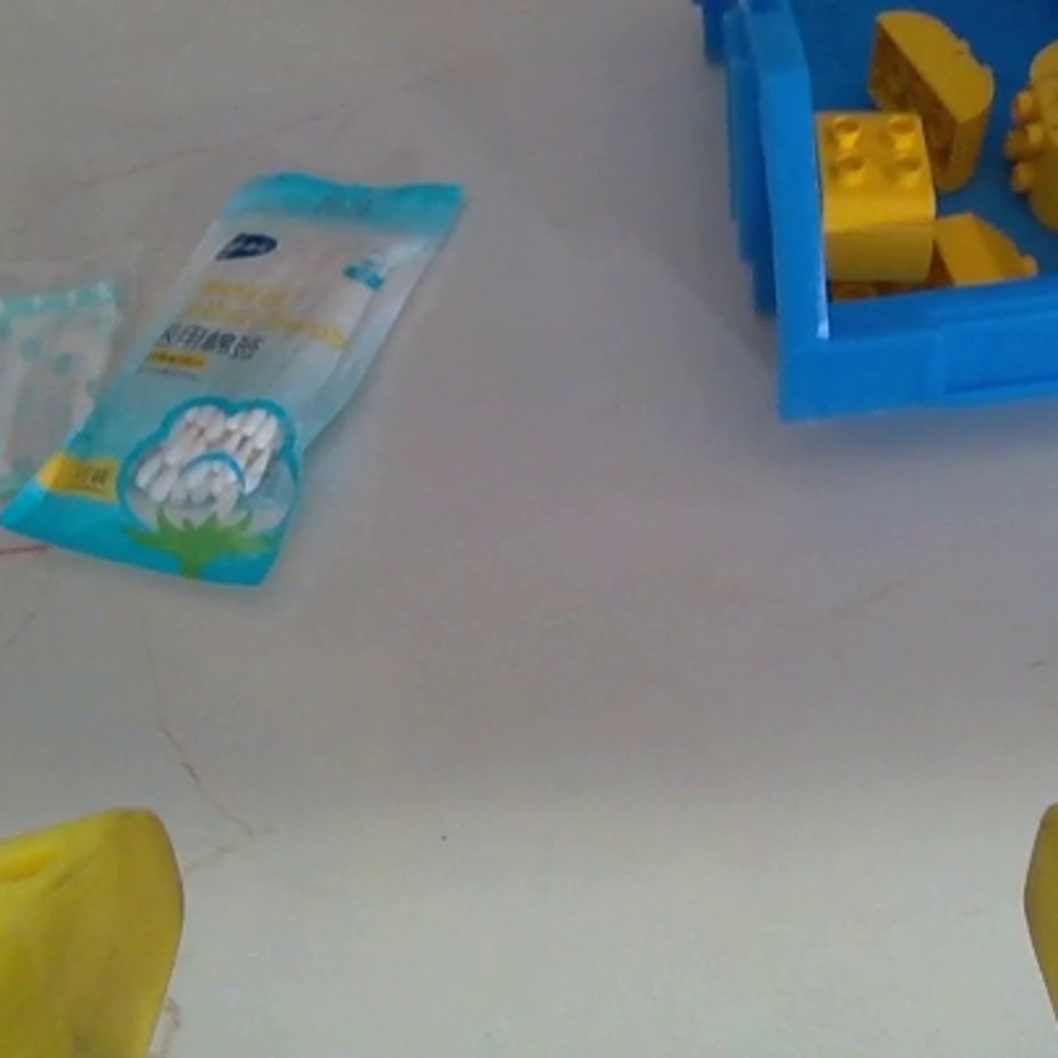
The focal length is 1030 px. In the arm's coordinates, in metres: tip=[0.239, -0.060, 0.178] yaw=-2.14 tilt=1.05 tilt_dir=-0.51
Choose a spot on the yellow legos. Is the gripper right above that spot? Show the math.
Yellow legos: at (967, 150)
Going straight down, the gripper lands at: (678, 1046)
Offset right in the picture ~ 0.111 m
Offset up in the picture ~ 0.259 m
Picture right, in the arm's axes = (cos(yaw), sin(yaw)) = (cos(-2.14), sin(-2.14)) = (-0.539, -0.842)
Picture up, in the arm's axes = (-sin(yaw), cos(yaw)) = (0.842, -0.539)
Move = offset right * picture right + offset up * picture up = 0.111 * (-0.539, -0.842) + 0.259 * (0.842, -0.539) = (0.158, -0.233) m
Target = tip + move = (0.239, -0.060) + (0.158, -0.233) = (0.397, -0.293) m
Distance to move = sqrt(0.158**2 + (-0.233)**2) = 0.282 m
Lined up (within 0.02 m)? 0.282 >= 0.02, so no
